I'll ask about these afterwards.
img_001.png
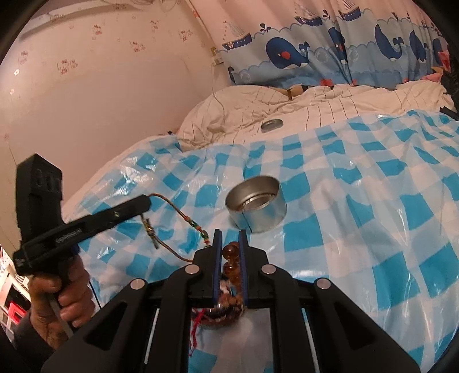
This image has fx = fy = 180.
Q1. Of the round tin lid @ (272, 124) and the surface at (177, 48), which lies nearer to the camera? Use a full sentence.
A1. The round tin lid @ (272, 124) and the surface at (177, 48) differ in depth, and the closer of them is the round tin lid @ (272, 124).

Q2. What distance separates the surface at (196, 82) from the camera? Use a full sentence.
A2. The depth of the surface at (196, 82) is 119.9 centimetres.

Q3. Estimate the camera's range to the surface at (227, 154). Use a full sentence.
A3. The camera's distance to the surface at (227, 154) comes out to 46.6 centimetres.

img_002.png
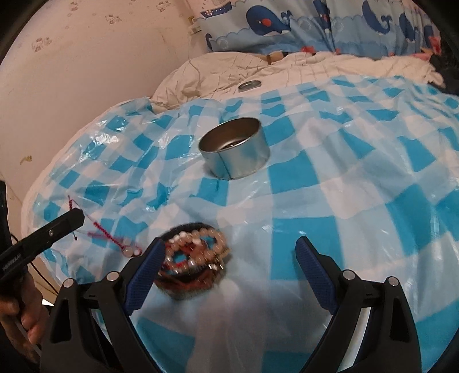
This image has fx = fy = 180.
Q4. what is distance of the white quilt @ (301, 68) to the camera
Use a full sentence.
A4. Looking through the camera, the white quilt @ (301, 68) is about 58.7 centimetres away.

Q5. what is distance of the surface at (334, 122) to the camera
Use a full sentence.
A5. The surface at (334, 122) lies at roughly 20.1 centimetres from the camera.

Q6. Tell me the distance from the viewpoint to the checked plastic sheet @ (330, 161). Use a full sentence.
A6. The distance between the lens and the checked plastic sheet @ (330, 161) is 18.3 centimetres.

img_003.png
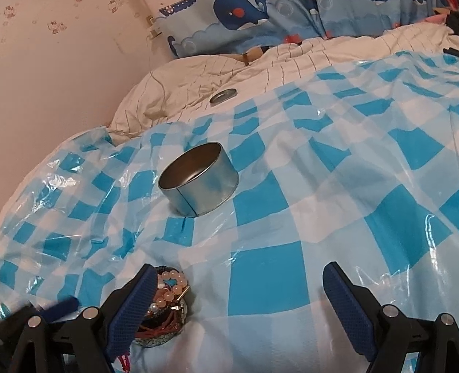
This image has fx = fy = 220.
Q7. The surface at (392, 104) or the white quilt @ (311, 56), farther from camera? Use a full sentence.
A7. Checking the surface at (392, 104) against the white quilt @ (311, 56), the farther from the camera turns out to be the white quilt @ (311, 56).

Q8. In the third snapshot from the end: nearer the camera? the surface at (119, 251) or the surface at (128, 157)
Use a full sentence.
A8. Weighing the surface at (119, 251) against the surface at (128, 157) for camera distance, the nearer is the surface at (119, 251).

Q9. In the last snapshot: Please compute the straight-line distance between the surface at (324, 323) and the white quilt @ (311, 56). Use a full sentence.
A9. In the real scene, the surface at (324, 323) and the white quilt @ (311, 56) are separated by 79.1 centimetres, point to point.

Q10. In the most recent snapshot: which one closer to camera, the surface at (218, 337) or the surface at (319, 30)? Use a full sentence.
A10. Comparing how far the surface at (218, 337) and the surface at (319, 30) are from the camera, the nearer is the surface at (218, 337).

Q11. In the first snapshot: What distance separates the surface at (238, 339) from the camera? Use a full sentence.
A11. The surface at (238, 339) sits 14.4 centimetres from the camera.

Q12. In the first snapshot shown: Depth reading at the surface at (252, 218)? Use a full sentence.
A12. Relative to the camera, the surface at (252, 218) sits at a depth of 27.0 centimetres.

